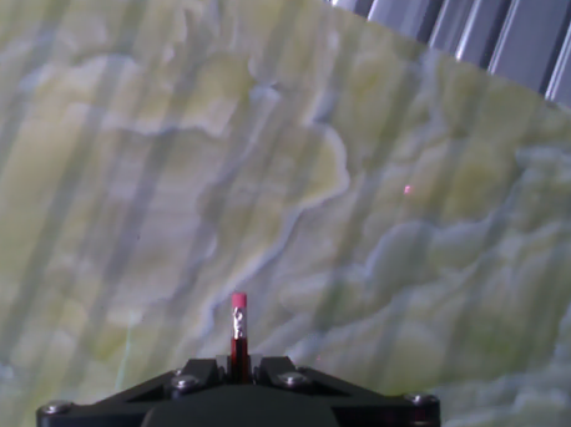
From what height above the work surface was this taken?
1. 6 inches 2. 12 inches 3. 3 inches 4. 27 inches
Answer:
2. 12 inches
